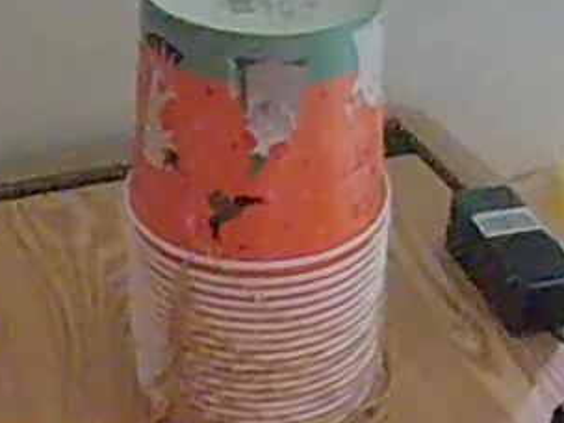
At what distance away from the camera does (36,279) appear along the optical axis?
31.54 inches

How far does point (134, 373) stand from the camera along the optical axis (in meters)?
0.702

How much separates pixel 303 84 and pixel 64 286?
32.0 cm

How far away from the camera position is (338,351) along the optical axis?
0.645 meters

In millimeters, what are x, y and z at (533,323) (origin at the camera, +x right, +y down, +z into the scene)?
(185, 82, 752)

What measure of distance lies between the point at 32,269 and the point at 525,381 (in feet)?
1.245

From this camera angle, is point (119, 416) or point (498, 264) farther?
point (498, 264)

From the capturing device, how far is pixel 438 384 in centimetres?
71.1

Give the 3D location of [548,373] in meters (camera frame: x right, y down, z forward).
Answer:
(0.187, 0.114, 0.717)

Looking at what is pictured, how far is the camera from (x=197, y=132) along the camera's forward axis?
561 mm

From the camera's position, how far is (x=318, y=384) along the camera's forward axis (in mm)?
644

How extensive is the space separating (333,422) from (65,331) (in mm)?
207

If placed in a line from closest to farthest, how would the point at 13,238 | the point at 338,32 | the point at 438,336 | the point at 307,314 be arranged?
1. the point at 338,32
2. the point at 307,314
3. the point at 438,336
4. the point at 13,238

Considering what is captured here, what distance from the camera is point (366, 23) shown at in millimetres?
552

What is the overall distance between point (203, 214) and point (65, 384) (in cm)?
19.4

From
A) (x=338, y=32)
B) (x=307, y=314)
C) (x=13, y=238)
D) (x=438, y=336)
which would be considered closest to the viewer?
(x=338, y=32)

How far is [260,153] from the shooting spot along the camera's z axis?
55.7 cm

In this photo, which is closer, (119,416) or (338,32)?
(338,32)

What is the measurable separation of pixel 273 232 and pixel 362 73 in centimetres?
10.0

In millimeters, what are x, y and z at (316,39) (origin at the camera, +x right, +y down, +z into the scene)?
(18, -89, 544)

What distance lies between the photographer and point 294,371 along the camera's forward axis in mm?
629

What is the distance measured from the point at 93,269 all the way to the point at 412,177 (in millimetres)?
305
